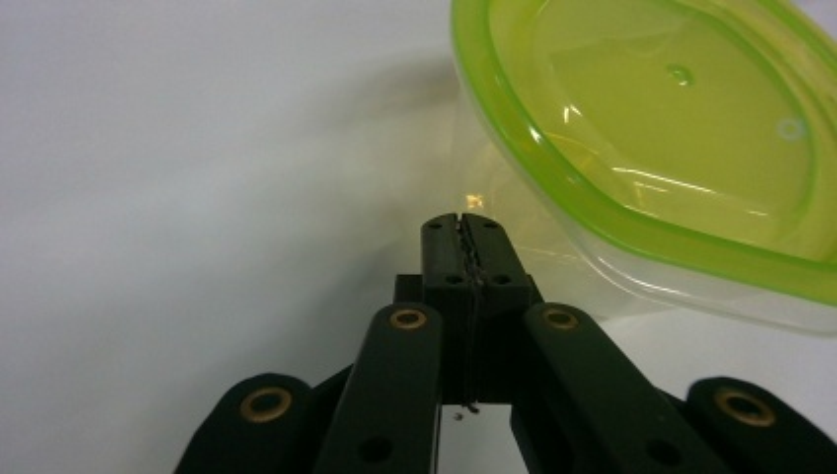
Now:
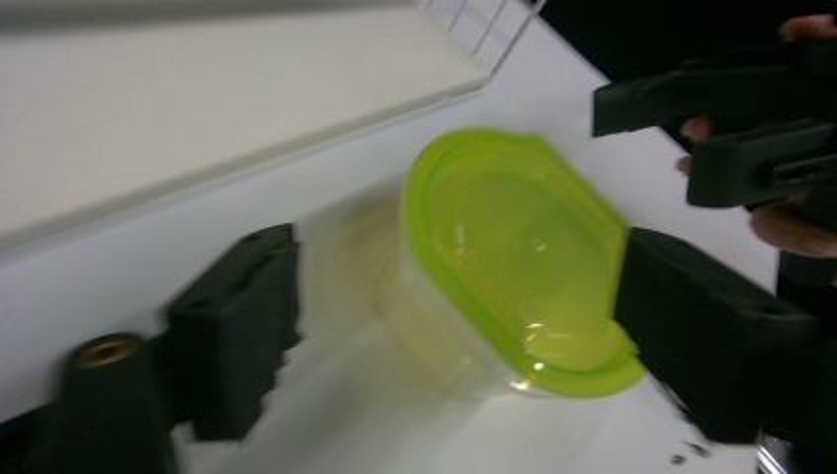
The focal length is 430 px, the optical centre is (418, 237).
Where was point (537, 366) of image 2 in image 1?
moved
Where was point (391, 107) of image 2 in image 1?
out of view
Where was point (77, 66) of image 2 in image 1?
out of view
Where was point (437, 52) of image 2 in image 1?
out of view
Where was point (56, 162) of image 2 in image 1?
out of view
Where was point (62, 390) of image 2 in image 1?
on the gripper
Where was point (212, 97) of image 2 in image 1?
out of view
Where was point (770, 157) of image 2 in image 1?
moved
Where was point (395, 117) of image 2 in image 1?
out of view
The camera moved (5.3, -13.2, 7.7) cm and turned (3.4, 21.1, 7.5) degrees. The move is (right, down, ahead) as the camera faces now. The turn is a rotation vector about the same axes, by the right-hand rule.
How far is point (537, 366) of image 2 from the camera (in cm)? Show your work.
In image 1: it moved, so can't triangulate
Depth ≈ 11.4 cm
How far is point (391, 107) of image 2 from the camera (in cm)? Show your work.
In image 1: out of view, so can't triangulate
Depth ≈ 23.5 cm
